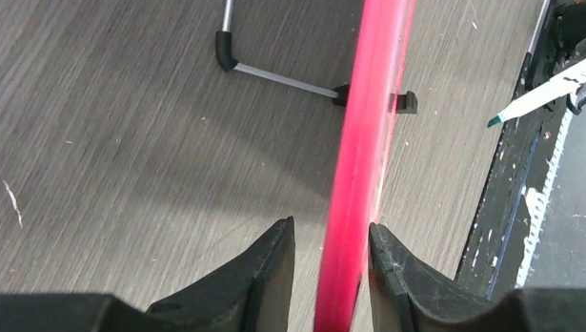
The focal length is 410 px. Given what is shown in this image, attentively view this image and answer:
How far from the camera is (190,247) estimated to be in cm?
28.1

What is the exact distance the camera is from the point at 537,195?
0.489 metres

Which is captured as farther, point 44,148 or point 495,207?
point 495,207

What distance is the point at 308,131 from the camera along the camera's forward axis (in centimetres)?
32.4

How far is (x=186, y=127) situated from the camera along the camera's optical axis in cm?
27.8

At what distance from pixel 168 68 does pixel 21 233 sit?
125mm

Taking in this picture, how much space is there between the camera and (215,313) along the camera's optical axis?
0.221 ft

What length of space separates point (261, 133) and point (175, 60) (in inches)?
2.93

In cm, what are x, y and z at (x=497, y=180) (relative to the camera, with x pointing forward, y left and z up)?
(44.8, -23.4, -1.7)

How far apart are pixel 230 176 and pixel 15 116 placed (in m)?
0.124

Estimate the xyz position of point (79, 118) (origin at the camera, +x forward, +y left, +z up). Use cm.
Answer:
(24.9, 12.1, 2.7)

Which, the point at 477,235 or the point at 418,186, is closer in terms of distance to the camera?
the point at 418,186

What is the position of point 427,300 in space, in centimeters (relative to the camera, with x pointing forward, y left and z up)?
(7.4, -2.5, -2.5)

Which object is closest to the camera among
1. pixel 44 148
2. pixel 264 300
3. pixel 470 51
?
pixel 264 300

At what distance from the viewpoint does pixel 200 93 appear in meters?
0.282

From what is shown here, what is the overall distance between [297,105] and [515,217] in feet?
1.048

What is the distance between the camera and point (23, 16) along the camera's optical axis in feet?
0.772

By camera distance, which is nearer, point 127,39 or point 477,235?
point 127,39

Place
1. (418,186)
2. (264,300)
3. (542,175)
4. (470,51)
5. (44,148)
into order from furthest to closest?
(542,175), (470,51), (418,186), (44,148), (264,300)

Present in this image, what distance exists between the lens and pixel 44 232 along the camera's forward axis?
0.241 m

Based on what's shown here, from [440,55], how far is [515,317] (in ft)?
1.321

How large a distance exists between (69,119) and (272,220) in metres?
0.145

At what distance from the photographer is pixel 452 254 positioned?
413mm
